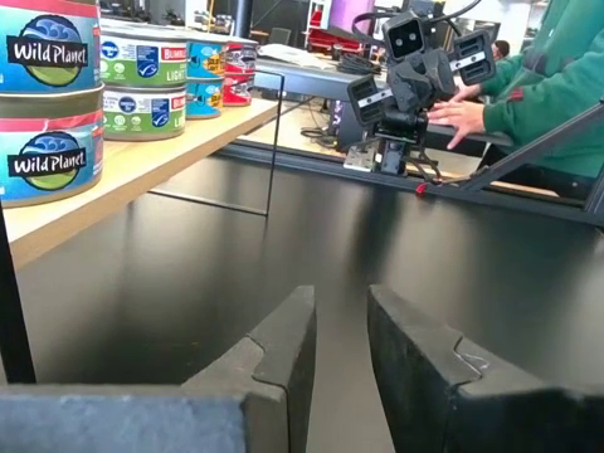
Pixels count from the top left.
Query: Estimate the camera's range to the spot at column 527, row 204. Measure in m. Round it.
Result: 0.74
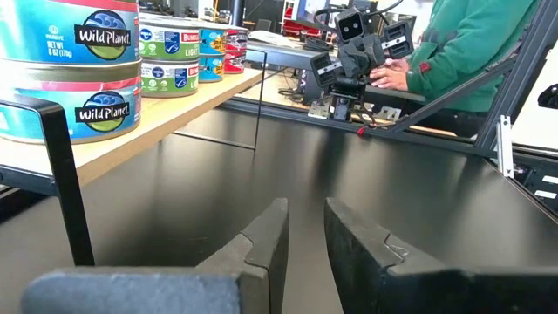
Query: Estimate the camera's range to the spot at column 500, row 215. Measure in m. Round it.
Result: 0.47
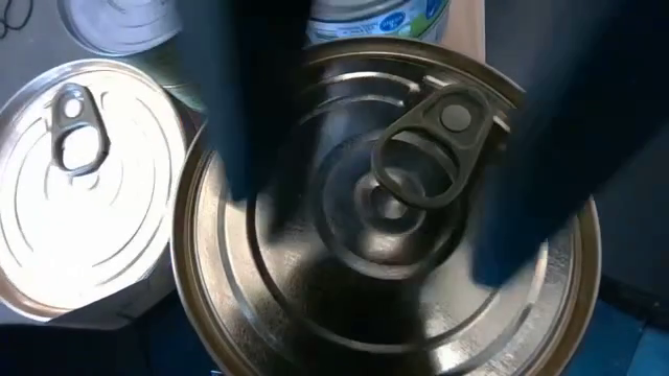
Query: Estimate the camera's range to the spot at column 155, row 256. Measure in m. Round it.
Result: 0.10
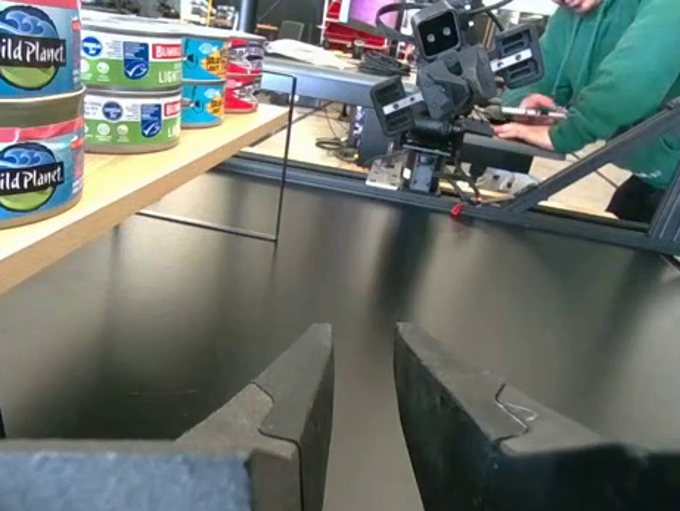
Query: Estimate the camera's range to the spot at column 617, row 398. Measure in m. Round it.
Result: 0.40
